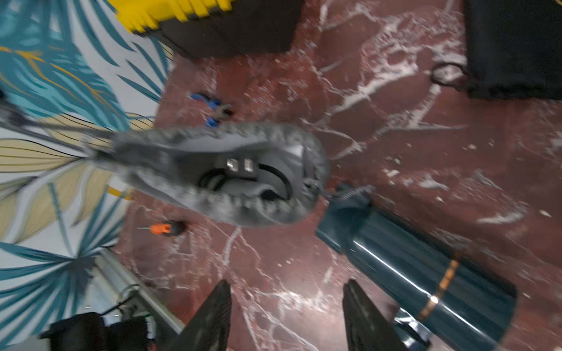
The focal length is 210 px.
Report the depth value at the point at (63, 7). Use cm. roughly 47.4 centimetres
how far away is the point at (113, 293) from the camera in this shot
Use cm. roughly 53.0 centimetres
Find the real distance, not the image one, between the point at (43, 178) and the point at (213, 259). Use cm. roughly 45.9 centimetres
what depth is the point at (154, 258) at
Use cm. roughly 47.5 centimetres
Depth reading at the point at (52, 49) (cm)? roughly 47.3 centimetres
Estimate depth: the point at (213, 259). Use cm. roughly 38.3 centimetres
